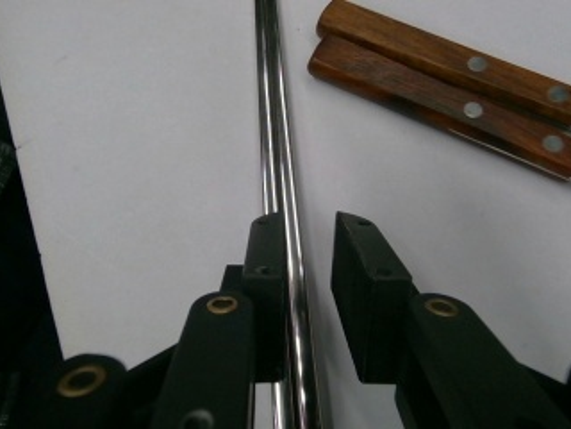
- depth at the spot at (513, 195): 13 centimetres
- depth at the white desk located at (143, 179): 15 centimetres
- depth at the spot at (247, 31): 17 centimetres
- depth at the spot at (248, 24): 17 centimetres
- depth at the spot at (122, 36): 17 centimetres
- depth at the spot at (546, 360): 12 centimetres
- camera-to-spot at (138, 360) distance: 13 centimetres
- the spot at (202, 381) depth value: 5 centimetres
